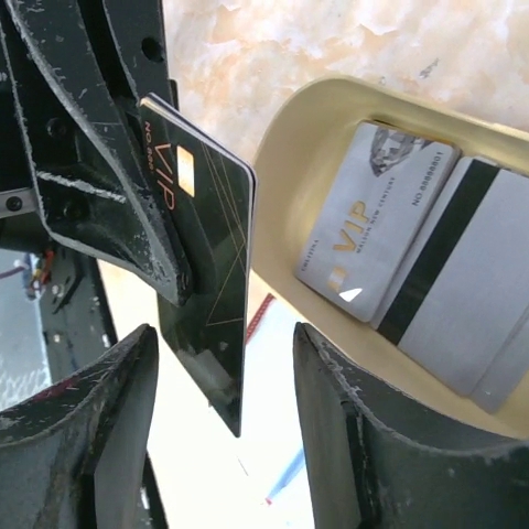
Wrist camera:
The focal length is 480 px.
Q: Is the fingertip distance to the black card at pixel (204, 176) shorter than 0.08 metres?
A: yep
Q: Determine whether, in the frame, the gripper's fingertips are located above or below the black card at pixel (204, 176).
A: below
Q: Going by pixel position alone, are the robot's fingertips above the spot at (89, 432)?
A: yep
